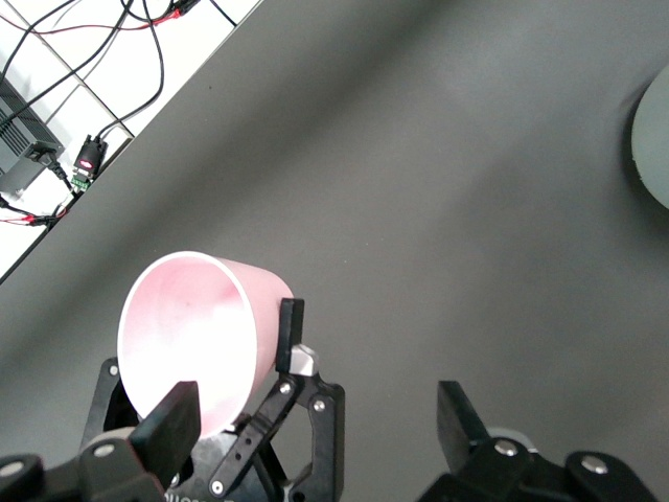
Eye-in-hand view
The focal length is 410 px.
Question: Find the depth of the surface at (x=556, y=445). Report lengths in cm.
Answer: 60.8 cm from the camera.

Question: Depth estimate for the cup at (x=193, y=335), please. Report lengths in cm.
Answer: Depth: 22.8 cm.

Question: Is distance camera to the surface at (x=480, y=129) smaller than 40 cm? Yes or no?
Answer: No

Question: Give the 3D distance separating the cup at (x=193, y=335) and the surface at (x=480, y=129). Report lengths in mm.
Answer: I'd say 505 mm.

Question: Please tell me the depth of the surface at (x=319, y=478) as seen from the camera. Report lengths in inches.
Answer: Approximately 7.4 in.

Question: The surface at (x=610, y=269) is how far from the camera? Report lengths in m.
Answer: Looks like 0.578 m.

